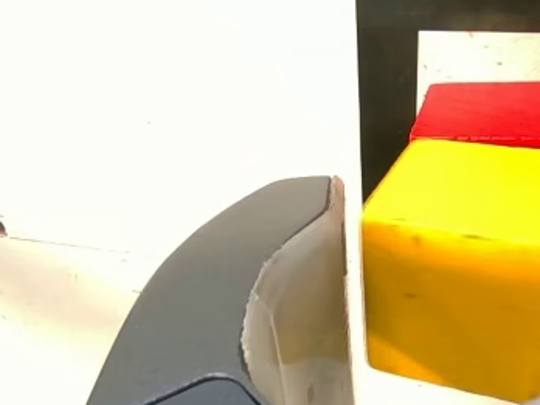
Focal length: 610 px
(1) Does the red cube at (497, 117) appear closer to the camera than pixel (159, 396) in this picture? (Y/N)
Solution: N
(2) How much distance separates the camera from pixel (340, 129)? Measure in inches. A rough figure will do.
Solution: around 8 inches
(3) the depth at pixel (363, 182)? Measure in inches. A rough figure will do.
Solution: around 8 inches
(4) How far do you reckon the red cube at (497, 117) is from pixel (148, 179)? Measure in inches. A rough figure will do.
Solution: around 5 inches
